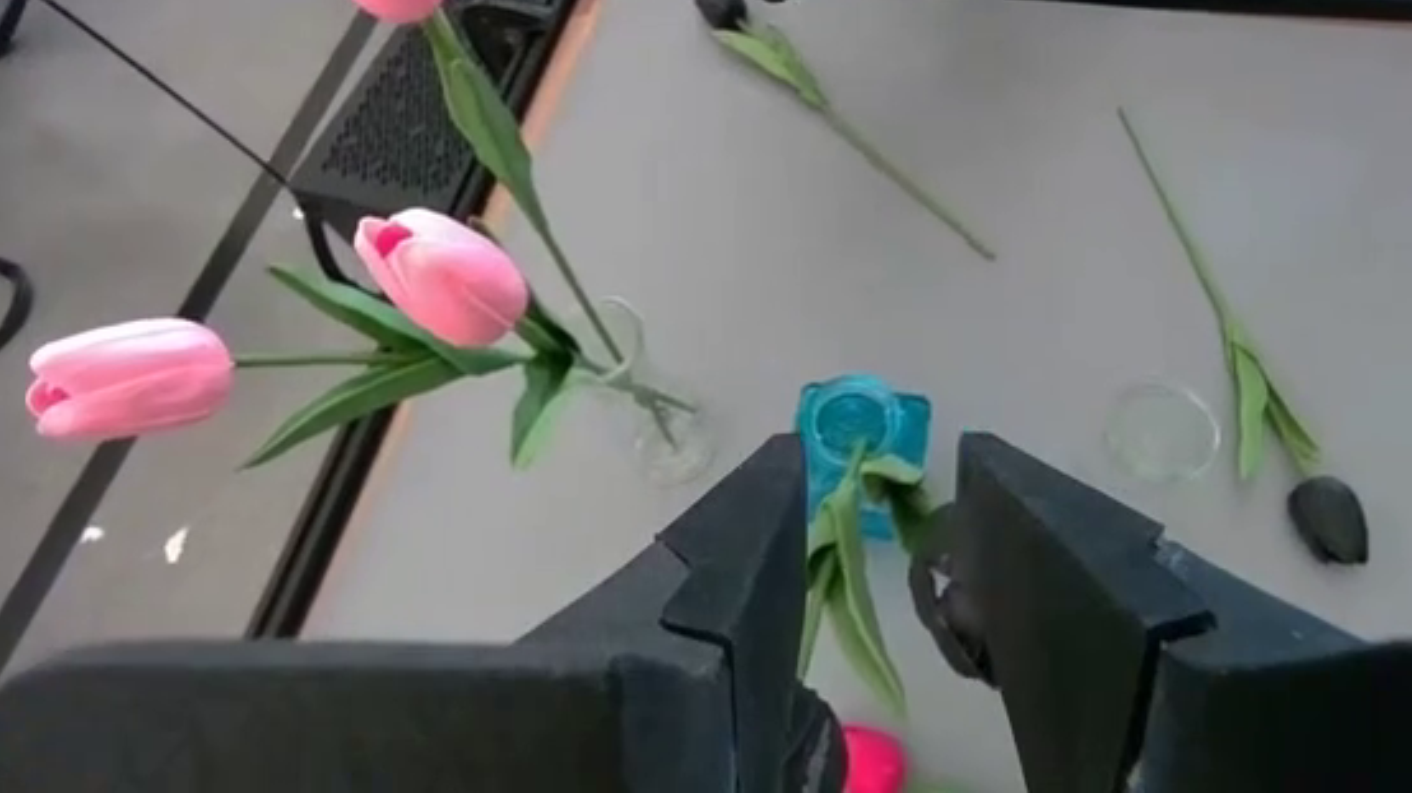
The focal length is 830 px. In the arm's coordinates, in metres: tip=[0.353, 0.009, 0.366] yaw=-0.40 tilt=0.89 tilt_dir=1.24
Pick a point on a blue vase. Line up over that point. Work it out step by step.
Blue vase: pixel (865, 421)
Going straight down, the gripper lands at: (886, 740)
Gap right in the picture ≈ -0.003 m
Gap up in the picture ≈ 0.123 m
Picture right, in the arm's axes = (cos(yaw), sin(yaw)) = (cos(-0.40), sin(-0.40)) = (0.921, -0.389)
Picture up, in the arm's axes = (-sin(yaw), cos(yaw)) = (0.389, 0.921)
Move = gap right · picture right + gap up · picture up = -0.003 · (0.921, -0.389) + 0.123 · (0.389, 0.921) = (0.045, 0.114) m
Target = tip + move = (0.353, 0.009) + (0.045, 0.114) = (0.398, 0.123) m
Length of the move = √(0.045² + 0.114²) = 0.123 m
Lined up already (within 0.02 m)? 0.123 ≥ 0.02, so no
